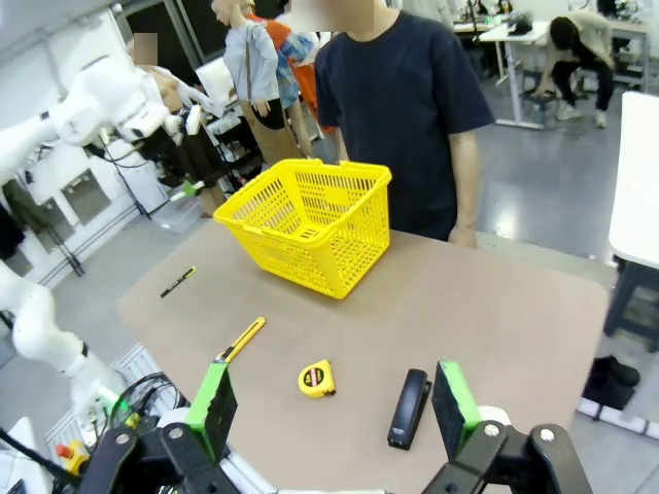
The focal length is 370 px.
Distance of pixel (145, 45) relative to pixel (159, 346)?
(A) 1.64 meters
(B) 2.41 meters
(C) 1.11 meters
B
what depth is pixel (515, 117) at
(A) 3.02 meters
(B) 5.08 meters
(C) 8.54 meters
A
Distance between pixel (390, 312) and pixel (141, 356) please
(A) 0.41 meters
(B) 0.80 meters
B
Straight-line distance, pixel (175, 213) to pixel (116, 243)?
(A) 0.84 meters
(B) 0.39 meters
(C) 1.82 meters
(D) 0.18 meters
A
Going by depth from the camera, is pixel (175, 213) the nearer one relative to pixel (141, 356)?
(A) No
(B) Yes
A
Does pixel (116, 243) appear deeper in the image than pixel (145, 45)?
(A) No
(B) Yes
B
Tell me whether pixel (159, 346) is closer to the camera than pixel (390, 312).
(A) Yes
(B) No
B
